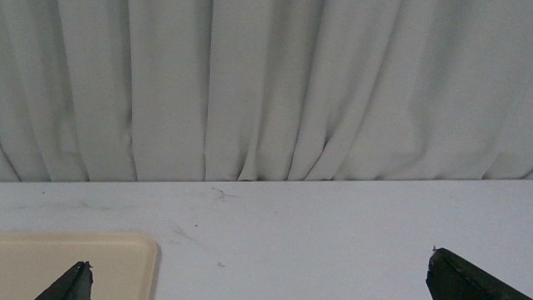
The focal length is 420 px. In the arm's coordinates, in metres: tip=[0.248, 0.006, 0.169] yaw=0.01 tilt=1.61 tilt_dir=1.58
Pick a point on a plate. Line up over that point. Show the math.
Plate: pixel (2, 292)
Where the gripper would land: below the image
Gap right in the image ≈ -0.231 m
Gap up in the image ≈ 0.244 m
Image right, in the arm's axes = (cos(yaw), sin(yaw)) = (cos(0.01), sin(0.01)) = (1.000, 0.010)
Image up, in the arm's axes = (-sin(yaw), cos(yaw)) = (-0.010, 1.000)
Move = gap right * image right + gap up * image up = -0.231 * (1.000, 0.010) + 0.244 * (-0.010, 1.000) = (-0.233, 0.242) m
Goal = tip + move = (0.248, 0.006) + (-0.233, 0.242) = (0.015, 0.248) m
Distance to move = sqrt((-0.233)^2 + 0.242^2) = 0.336 m
Lined up before the move (within 0.02 m)? 0.336 >= 0.02, so no
